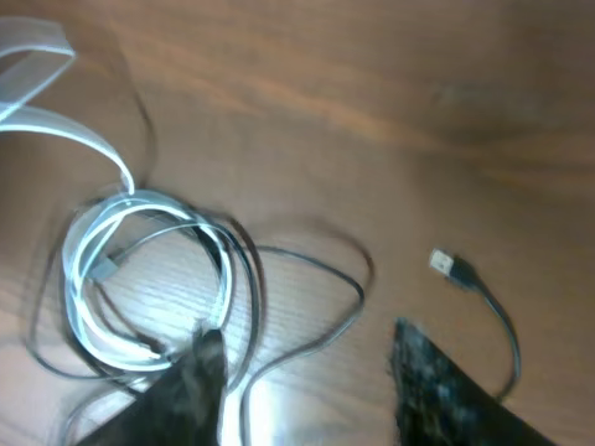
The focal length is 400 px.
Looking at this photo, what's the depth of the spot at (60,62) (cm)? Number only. 27
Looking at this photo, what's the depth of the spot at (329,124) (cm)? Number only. 26
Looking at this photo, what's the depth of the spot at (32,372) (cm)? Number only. 28
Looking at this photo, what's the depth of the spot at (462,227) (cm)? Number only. 26
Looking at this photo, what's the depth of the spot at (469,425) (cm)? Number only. 6
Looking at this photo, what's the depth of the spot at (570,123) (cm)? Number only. 25
